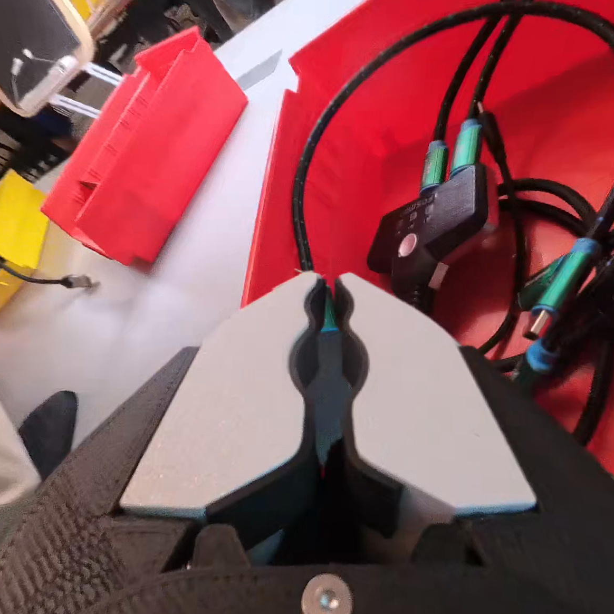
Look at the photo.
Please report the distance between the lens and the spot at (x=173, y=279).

51.4 centimetres

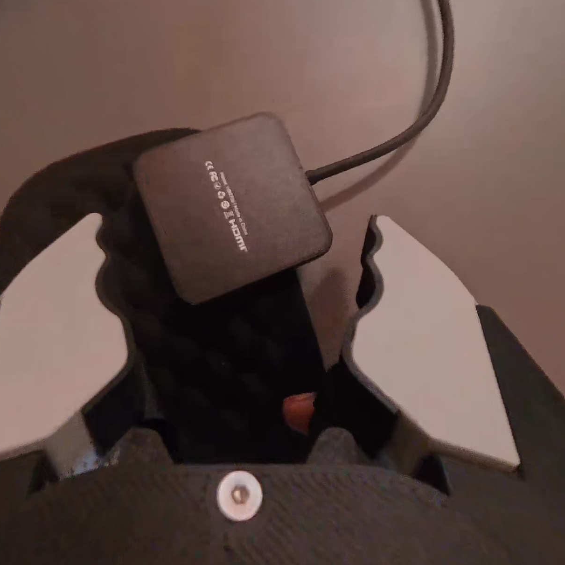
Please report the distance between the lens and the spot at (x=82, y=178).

14.8 centimetres

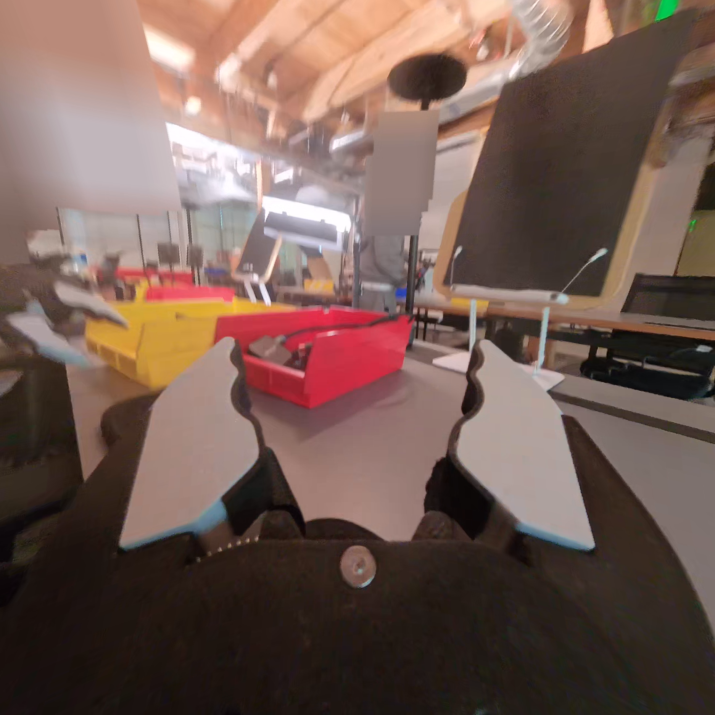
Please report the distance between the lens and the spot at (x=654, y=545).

5.7 centimetres

